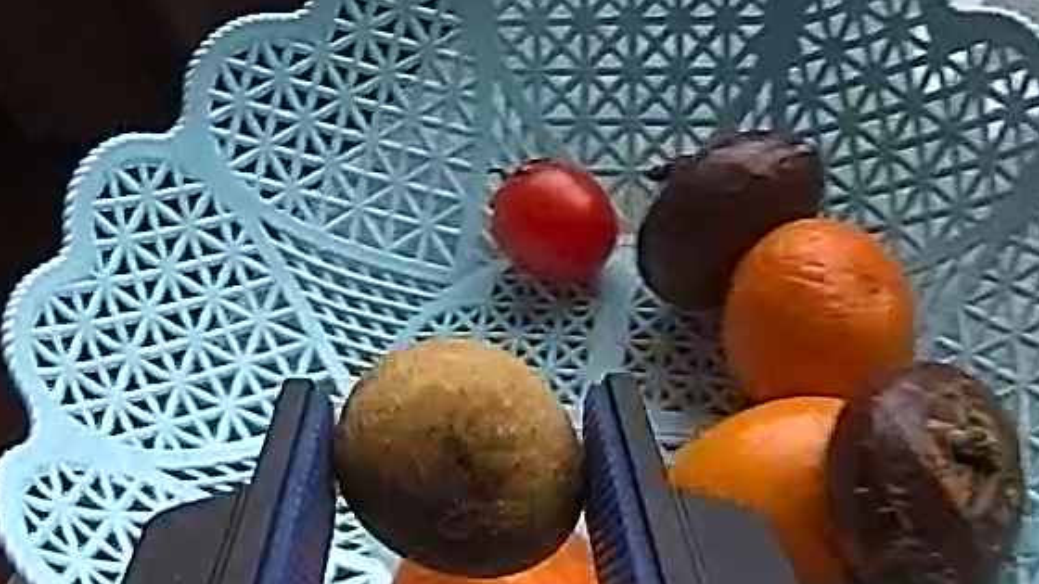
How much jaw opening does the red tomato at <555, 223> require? 2.8 cm
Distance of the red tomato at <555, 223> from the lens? 24.5 cm
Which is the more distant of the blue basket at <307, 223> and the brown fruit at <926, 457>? the blue basket
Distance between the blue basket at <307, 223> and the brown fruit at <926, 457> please 15.4 cm
